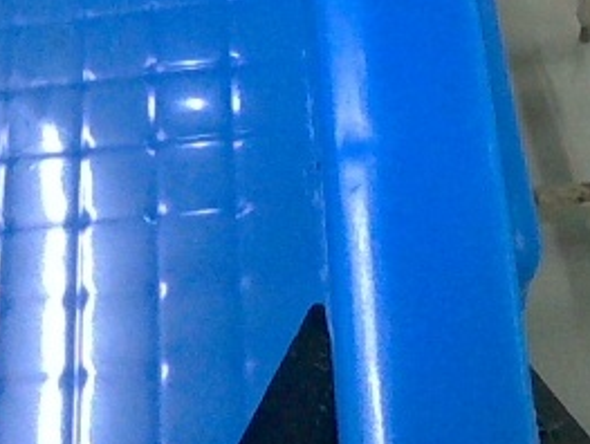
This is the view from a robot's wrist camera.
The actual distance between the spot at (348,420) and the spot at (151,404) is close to 6.5 inches.
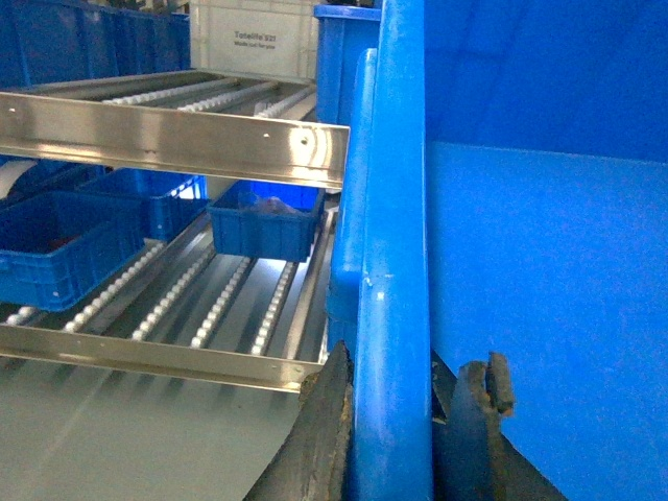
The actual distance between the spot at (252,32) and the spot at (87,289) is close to 40.0 inches.
